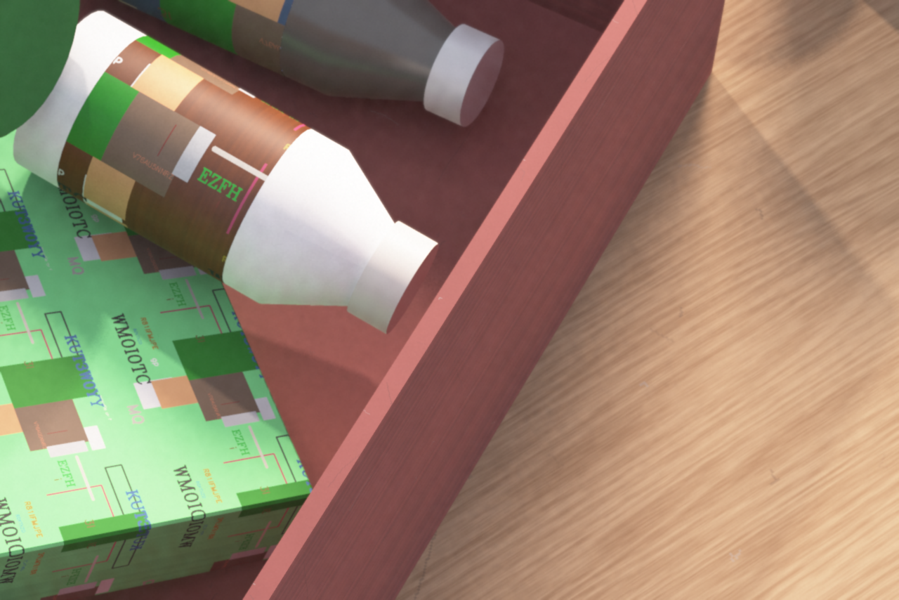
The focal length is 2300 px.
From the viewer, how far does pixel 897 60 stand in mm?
775

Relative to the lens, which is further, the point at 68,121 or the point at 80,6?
the point at 80,6

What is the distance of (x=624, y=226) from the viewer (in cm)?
74.0

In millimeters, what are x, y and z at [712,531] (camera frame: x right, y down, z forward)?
(78, 69, 685)

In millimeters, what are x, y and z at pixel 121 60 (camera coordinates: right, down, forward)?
(-93, -68, 652)

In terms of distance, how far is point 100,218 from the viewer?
0.683m

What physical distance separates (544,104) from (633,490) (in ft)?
0.465

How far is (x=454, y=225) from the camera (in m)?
0.736

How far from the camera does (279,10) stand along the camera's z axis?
0.728 m

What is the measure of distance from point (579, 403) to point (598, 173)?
0.075 metres

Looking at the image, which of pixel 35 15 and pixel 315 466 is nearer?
pixel 35 15

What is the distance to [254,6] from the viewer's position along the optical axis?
730 millimetres

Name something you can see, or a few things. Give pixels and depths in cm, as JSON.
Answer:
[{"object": "bottle", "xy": [220, 178], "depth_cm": 64.3}]

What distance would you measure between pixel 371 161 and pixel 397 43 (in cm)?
4.4

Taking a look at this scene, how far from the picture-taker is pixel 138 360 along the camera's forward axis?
0.657 m

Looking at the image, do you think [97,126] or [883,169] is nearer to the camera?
[97,126]

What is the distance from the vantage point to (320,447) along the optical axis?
694 mm

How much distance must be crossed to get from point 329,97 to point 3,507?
208mm
